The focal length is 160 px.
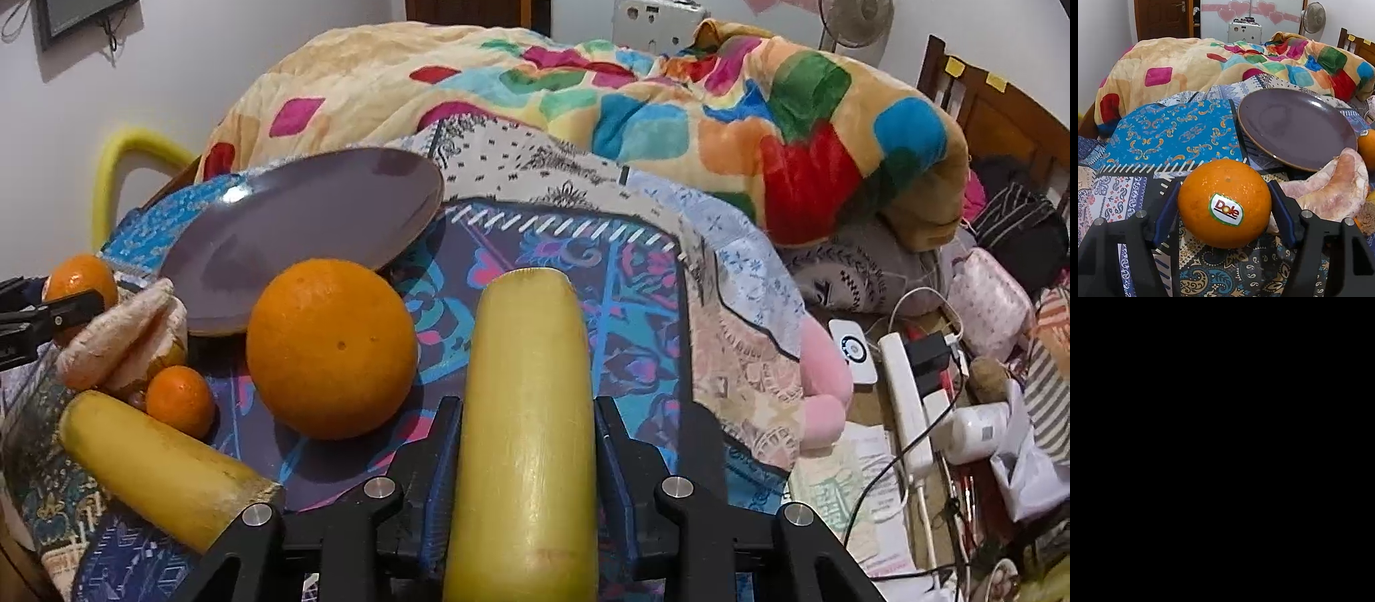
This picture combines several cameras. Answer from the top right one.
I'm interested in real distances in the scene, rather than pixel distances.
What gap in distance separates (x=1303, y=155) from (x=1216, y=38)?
1970 mm

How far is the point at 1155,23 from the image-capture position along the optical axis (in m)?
1.63

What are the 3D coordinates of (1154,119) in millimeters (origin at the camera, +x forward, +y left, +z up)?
(227, 113, 45)

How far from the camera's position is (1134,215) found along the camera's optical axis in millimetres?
68

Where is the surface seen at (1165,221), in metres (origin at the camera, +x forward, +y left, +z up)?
(0.076, 0.034, -0.041)

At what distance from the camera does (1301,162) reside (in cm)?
16.1

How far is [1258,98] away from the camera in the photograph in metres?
0.25

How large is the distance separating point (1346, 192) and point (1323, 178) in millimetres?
32

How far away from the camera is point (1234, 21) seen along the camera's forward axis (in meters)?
1.27

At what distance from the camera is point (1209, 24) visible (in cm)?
144.6

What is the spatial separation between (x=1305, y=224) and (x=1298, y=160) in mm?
113

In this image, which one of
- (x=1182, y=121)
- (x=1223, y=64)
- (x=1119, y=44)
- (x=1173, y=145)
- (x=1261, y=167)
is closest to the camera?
(x=1261, y=167)

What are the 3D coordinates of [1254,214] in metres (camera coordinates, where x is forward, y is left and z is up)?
(0.083, -0.016, -0.038)

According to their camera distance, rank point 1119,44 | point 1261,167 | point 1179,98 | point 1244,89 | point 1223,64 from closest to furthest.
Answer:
point 1261,167 < point 1179,98 < point 1244,89 < point 1223,64 < point 1119,44

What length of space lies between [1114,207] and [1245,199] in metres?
0.14

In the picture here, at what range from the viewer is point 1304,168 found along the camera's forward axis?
14.7 cm

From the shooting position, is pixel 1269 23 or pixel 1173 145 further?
pixel 1269 23

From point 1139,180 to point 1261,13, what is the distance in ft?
7.13

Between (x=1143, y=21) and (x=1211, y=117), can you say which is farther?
(x=1143, y=21)

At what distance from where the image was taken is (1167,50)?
0.52 meters

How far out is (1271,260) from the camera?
4.07 inches

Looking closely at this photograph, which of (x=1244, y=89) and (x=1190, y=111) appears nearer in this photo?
(x=1190, y=111)

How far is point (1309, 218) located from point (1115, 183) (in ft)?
0.64
